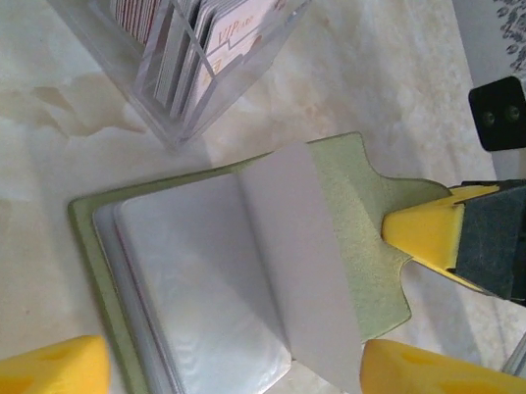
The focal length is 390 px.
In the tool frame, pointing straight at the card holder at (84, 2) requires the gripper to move up.
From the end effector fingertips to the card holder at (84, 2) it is 0.15 meters.
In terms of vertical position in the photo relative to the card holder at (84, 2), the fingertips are further down.
